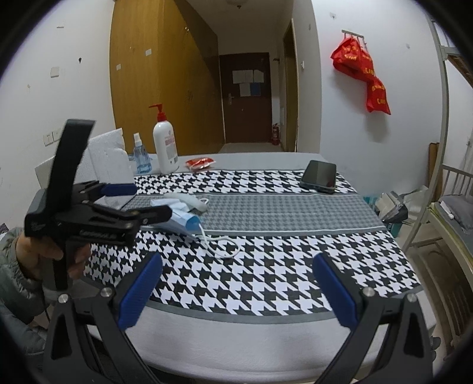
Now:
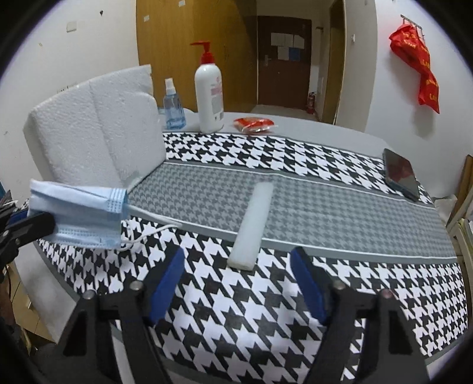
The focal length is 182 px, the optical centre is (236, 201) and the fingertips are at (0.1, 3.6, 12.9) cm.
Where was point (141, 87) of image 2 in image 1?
[117, 144]
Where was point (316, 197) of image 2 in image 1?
[234, 204]
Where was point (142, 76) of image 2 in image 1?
[117, 137]
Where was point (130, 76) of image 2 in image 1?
[109, 138]
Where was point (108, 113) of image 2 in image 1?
[99, 163]
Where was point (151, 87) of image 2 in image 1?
[123, 144]
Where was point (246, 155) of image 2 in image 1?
[190, 185]
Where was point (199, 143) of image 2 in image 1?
[159, 181]
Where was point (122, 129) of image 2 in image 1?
[107, 173]
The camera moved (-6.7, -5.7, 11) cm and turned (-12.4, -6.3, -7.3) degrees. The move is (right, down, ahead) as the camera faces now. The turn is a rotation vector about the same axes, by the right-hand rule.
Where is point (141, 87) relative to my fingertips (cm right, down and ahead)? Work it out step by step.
Match in image 1: (117, 144)
Lens distortion: too large to triangulate
Depth by eye: about 18.1 cm
Right of the camera: about -12.7 cm
Down from the camera: about -15.2 cm
From the fingertips = (right, down, depth) - fingertips = (-12.7, -15.2, 18.1) - (0.1, 3.6, 12.9) = (-12.8, -18.8, 5.2) cm
Is that point where the fingertips would close? no
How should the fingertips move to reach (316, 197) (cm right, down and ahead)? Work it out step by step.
Match in image 1: (234, 204)
Lens distortion: too large to triangulate
Depth by eye: about 20.5 cm
Right of the camera: about 9.6 cm
Down from the camera: about -0.5 cm
From the fingertips = (right, down, depth) - fingertips = (9.6, -0.5, 20.5) - (0.1, 3.6, 12.9) = (9.5, -4.1, 7.6) cm
Is that point where the fingertips would close? no
